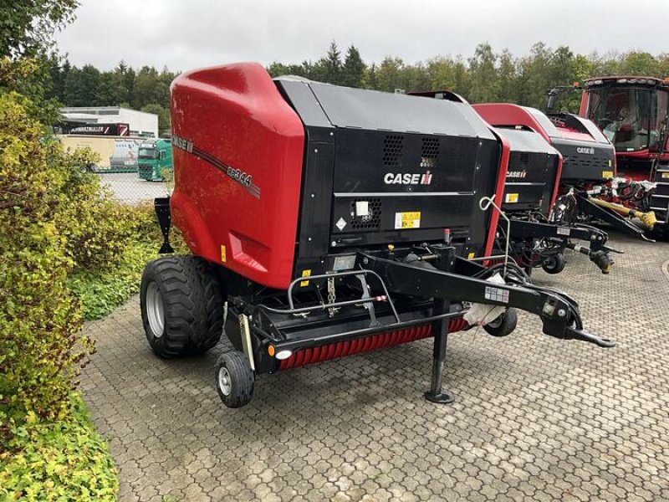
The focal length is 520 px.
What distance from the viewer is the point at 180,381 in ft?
11.9

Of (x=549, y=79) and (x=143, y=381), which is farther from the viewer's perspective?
(x=549, y=79)

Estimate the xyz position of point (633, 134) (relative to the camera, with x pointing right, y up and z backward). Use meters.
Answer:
(5.99, 2.34, -10.48)

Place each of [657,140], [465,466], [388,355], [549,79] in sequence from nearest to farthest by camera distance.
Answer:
[465,466] → [388,355] → [657,140] → [549,79]

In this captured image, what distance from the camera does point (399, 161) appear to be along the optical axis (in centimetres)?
327

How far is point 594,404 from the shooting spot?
11.5 feet

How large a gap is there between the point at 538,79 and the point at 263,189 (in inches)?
1945

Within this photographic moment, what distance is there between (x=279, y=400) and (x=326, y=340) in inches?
32.7

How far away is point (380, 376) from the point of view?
3820mm

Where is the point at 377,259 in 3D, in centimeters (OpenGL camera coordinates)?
(26, -5, -318)

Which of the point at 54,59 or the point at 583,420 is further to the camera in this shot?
the point at 54,59

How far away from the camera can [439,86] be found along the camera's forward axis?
181 feet

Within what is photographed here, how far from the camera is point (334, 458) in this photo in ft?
9.25

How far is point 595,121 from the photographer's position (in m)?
10.8

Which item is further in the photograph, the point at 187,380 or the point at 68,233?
the point at 187,380

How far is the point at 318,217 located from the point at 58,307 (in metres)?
1.42

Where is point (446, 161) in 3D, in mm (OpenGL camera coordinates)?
(746, 590, -3467)

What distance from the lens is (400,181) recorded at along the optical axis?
3.30 meters

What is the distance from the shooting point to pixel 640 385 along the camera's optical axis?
382 centimetres

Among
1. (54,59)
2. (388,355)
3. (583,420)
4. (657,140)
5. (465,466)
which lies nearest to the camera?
(465,466)

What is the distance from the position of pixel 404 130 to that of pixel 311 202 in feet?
2.62

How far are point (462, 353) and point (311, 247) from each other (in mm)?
1921

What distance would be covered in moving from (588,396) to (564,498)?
1.25 meters
